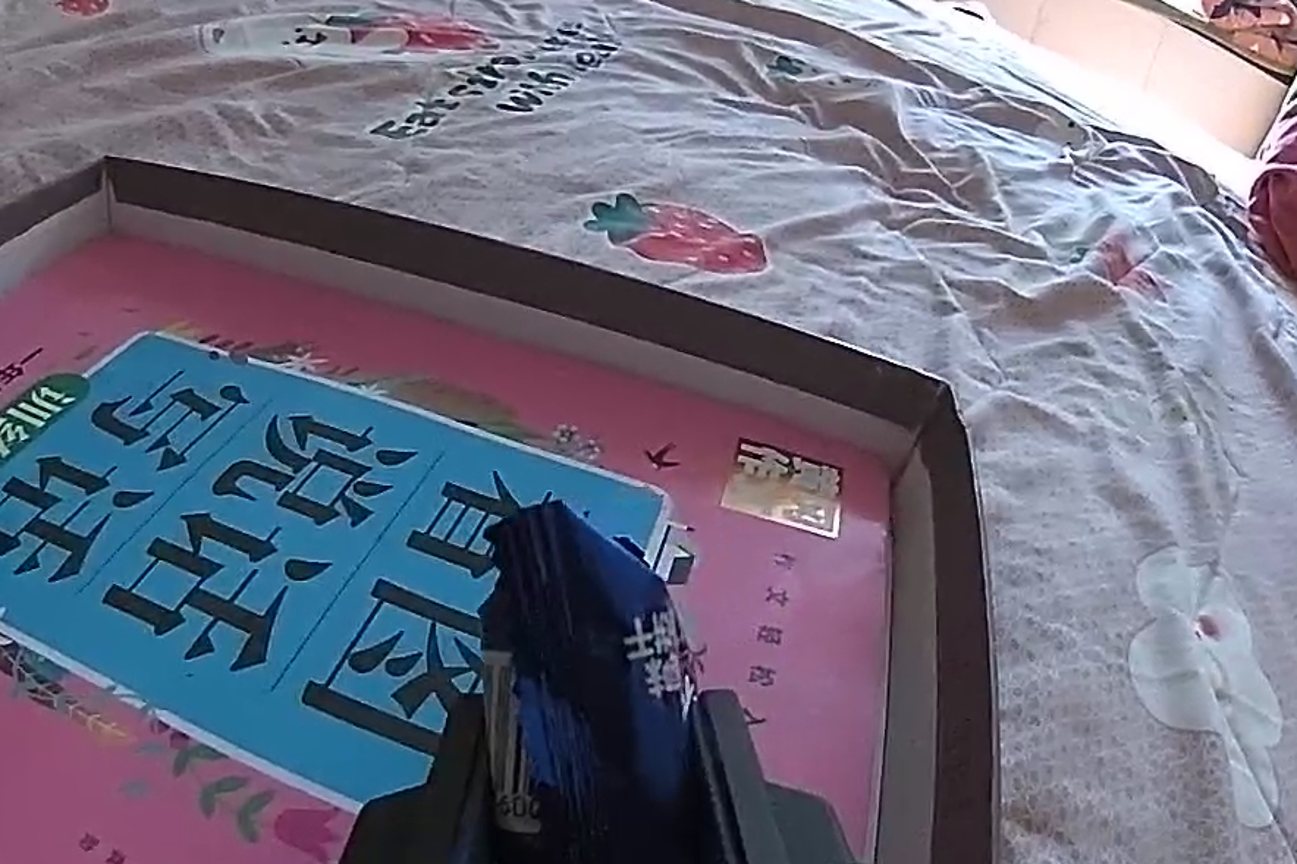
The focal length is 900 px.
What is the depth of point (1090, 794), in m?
0.183
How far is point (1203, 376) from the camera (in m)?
0.372
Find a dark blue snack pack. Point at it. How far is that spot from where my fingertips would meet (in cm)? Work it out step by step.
Where the fingertips would meet: at (610, 735), depth ≈ 12.9 cm
Dark blue snack pack: at (583, 643), depth ≈ 9.6 cm
Forward = object depth - fingertip depth = 9.6 - 12.9 = -3.3 cm
Right of the fingertips ≈ -0.3 cm
Down from the fingertips ≈ -2.0 cm
Total distance = √(forward² + right² + down²) = √((-3.3)² + (-0.3)² + (-2.0)²) = 3.9 cm
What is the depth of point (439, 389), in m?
0.251
